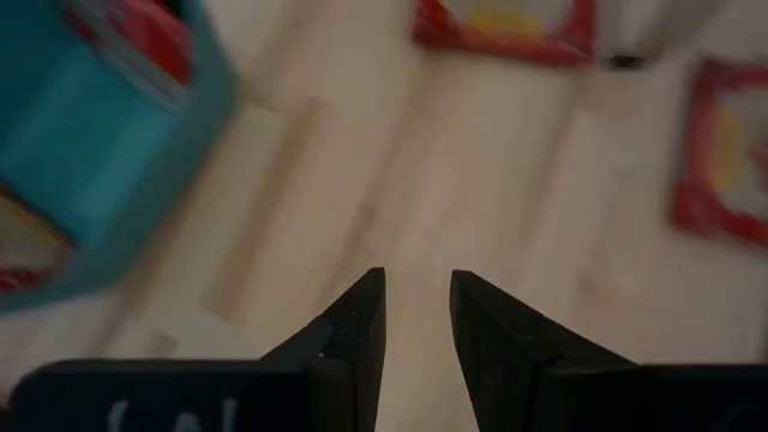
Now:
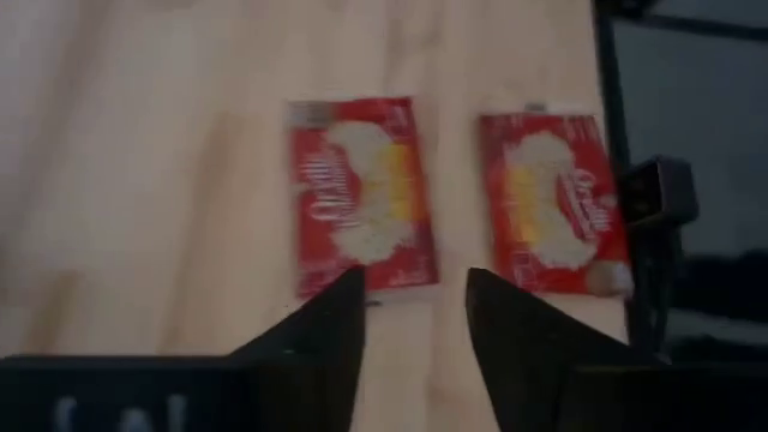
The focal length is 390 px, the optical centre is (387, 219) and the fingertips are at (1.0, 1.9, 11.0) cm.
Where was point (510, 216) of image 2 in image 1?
[705, 160]
